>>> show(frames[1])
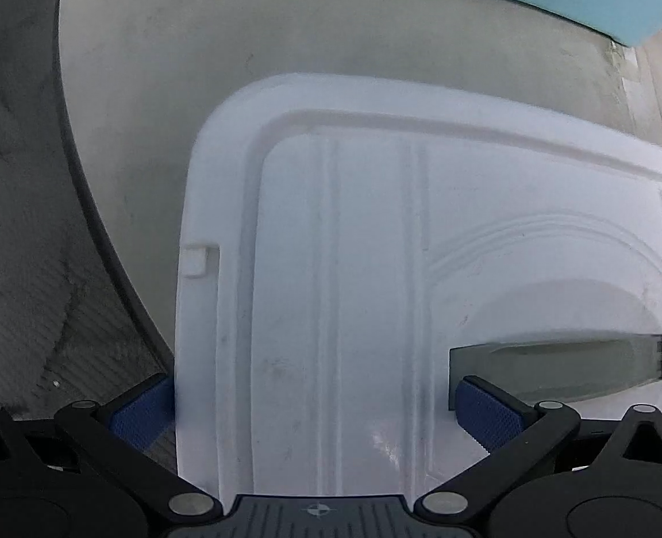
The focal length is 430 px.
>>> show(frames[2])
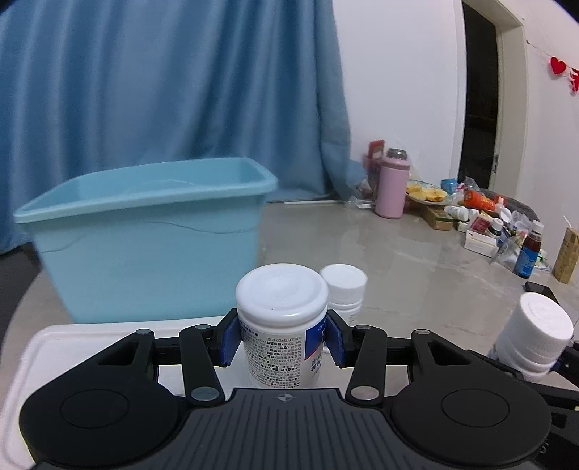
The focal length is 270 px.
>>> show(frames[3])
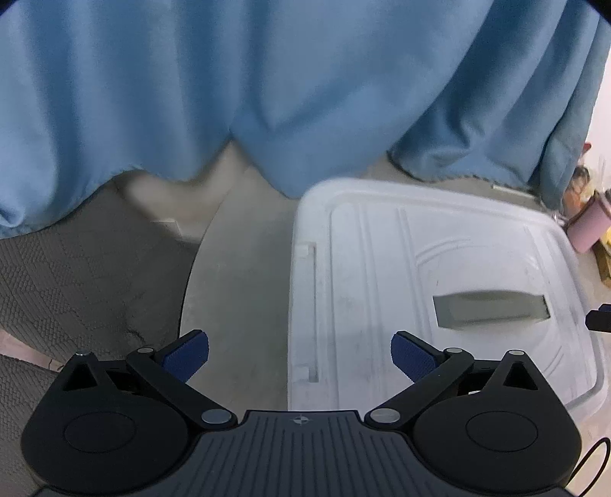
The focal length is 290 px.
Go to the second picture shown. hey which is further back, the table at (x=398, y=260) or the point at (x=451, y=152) point at (x=451, y=152)
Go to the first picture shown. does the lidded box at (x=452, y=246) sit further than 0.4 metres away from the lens No
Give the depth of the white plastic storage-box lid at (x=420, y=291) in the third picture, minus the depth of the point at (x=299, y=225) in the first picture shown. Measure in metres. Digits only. 0.034
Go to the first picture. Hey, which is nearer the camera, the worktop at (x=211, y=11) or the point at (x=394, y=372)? point at (x=394, y=372)
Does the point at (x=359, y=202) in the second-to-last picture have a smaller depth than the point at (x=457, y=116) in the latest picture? No
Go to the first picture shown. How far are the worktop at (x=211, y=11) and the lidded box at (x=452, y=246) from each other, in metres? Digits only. 0.180
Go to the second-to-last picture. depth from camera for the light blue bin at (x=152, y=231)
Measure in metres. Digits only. 0.241
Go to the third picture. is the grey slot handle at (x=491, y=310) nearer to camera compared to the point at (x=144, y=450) No
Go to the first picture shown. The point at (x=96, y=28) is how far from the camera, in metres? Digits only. 0.193
